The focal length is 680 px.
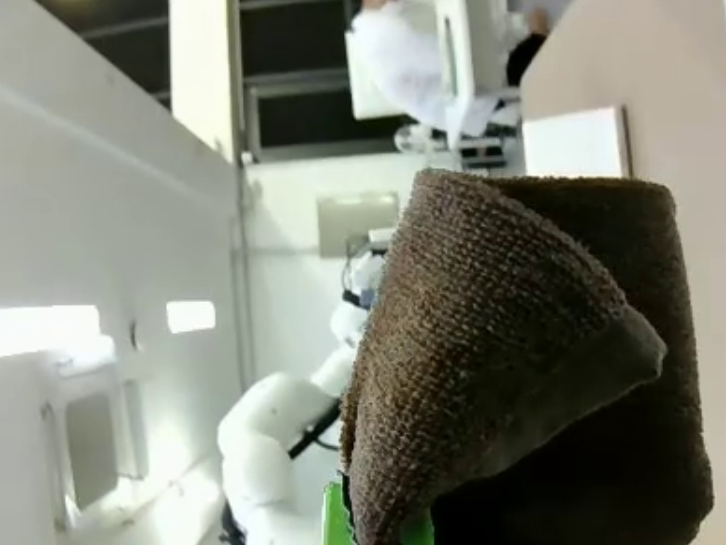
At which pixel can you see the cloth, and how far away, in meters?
(521,362), 0.120 meters

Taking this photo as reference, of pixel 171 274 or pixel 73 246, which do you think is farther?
pixel 171 274

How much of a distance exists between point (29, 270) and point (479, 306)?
2945mm

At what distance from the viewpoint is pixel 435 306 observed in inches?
4.91

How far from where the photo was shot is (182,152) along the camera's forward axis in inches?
194.73

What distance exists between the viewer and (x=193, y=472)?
4.364m

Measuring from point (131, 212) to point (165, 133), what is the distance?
0.977 meters

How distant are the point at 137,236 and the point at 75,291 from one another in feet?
3.018

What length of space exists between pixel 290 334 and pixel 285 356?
0.218 meters

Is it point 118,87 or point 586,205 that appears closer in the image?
point 586,205

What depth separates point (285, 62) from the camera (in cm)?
643.4

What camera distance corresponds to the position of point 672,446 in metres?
0.144

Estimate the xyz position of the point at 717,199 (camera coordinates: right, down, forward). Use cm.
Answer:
(26.3, -5.7, 46.0)

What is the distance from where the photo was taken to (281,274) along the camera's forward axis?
6368 mm

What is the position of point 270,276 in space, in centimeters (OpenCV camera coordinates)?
(-86.5, 3.1, 636.5)

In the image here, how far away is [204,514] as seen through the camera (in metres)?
4.401

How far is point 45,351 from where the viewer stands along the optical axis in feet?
8.997

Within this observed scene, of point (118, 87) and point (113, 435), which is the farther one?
point (118, 87)
